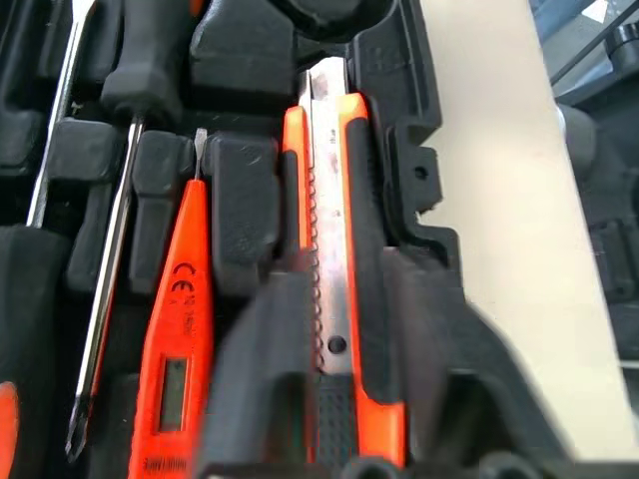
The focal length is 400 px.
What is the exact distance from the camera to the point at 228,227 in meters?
0.112

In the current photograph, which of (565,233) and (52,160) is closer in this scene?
(52,160)

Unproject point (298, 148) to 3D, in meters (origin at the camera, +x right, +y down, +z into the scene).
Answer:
(-0.006, -0.030, 0.127)

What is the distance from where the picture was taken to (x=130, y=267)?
0.354 feet

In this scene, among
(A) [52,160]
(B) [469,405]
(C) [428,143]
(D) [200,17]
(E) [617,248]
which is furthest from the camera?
(E) [617,248]

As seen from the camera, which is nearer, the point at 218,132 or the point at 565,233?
the point at 218,132

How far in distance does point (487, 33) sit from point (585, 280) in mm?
129

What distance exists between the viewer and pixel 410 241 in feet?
0.390

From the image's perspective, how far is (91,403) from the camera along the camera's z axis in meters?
0.096

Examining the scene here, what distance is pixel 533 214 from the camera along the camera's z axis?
166 mm

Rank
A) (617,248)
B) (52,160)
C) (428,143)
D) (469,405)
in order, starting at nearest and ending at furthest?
(469,405) < (52,160) < (428,143) < (617,248)

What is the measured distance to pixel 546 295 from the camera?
0.155 metres

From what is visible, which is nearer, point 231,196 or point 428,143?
point 231,196

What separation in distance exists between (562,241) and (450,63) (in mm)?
96

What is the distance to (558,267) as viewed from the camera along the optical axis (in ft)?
0.524

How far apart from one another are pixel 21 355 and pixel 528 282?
167 millimetres

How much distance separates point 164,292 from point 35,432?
4.2 centimetres

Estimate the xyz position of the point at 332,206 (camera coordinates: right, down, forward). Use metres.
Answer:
(0.005, -0.011, 0.124)

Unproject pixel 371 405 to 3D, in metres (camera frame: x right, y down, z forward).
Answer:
(0.013, 0.041, 0.097)

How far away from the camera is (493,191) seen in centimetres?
16.5

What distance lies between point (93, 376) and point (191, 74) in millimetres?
97

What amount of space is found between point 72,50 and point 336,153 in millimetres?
91

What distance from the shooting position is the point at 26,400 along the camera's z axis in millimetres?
91
